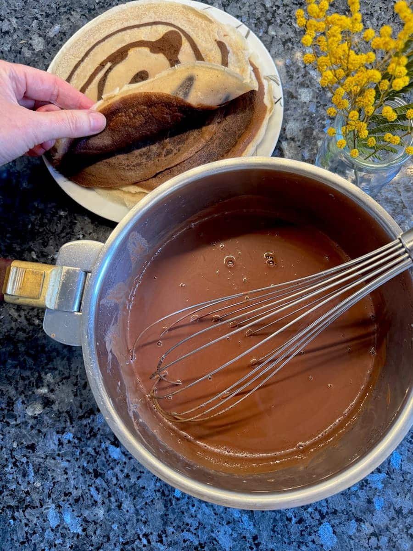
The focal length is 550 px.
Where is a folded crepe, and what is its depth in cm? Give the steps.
Position in the image: (168, 129)
Edges: (59, 170), (267, 91)
Size in pixels = √((267 − 59)² + (170 − 91)²) = 222 px
True size ≈ 19.4 cm
Distance from the camera = focal length × true size ÷ size in pixels = 550 × 19.4 ÷ 222 = 48.1 cm
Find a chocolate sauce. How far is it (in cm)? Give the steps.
Position in the image: (288, 393)
Edges: (195, 223), (308, 457)
Size in pixels = √((308 − 195)² + (457 − 223)²) = 260 px
True size ≈ 21.7 cm
Distance from the camera = focal length × true size ÷ size in pixels = 550 × 21.7 ÷ 260 = 45.9 cm
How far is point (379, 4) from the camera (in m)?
0.518
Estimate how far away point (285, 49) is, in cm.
51.6
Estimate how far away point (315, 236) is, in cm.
48.0
